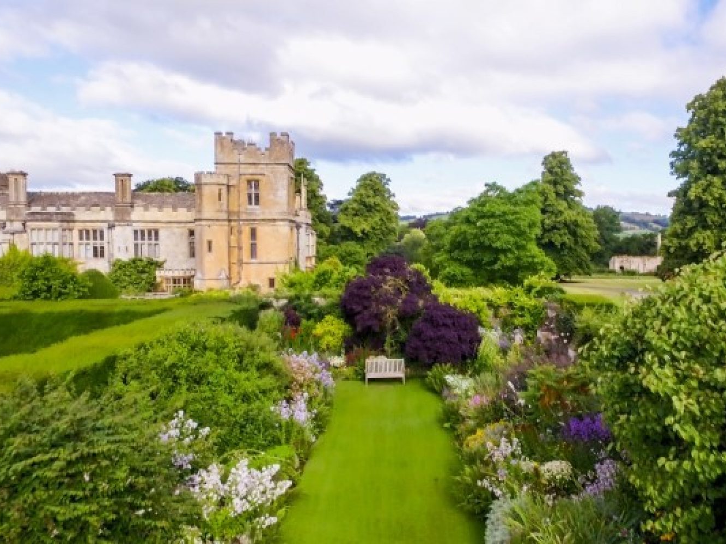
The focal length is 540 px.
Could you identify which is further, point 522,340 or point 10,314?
point 522,340

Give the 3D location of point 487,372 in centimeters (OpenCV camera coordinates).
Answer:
(281, 227, 1223)

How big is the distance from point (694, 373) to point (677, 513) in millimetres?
1060

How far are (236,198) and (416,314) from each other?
684 inches

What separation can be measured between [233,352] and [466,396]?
500 centimetres

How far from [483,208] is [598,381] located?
69.4ft

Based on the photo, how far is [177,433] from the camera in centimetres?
635

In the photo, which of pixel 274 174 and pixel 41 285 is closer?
pixel 41 285

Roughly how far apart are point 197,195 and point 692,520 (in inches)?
1103

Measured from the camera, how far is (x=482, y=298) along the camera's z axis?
1708cm

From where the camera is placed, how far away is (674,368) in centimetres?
421

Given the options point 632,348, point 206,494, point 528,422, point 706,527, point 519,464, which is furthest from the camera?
point 528,422

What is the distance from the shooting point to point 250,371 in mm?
8266

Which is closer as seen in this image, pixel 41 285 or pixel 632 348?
pixel 632 348

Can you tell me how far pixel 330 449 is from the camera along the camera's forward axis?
935 centimetres

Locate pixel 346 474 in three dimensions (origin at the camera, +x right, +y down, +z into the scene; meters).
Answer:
(-0.25, 3.12, 8.33)

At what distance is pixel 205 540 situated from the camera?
5.84 m

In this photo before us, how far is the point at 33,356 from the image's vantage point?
736cm

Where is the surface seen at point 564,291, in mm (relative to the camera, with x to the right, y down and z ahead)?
(6398, 629, 17174)

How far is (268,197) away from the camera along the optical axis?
29.3 m

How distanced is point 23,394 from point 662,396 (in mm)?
5215

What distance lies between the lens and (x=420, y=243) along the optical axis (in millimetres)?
60815

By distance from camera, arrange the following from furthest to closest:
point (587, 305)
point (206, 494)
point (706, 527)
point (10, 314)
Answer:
point (587, 305) → point (10, 314) → point (206, 494) → point (706, 527)
